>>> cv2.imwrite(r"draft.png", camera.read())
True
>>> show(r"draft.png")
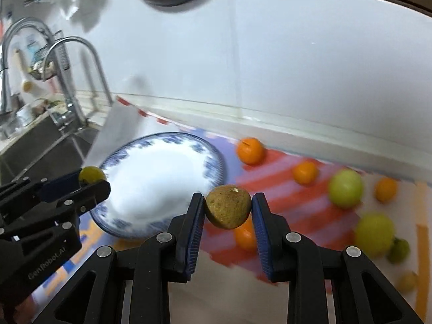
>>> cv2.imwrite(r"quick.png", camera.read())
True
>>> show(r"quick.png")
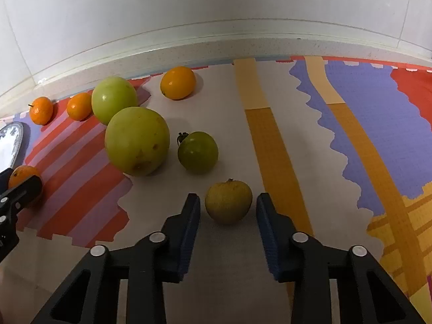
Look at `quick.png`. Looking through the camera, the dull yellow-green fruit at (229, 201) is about 4 inches away.
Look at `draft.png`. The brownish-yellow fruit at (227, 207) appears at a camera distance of 4 inches.
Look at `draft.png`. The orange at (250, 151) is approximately 2 inches in width.
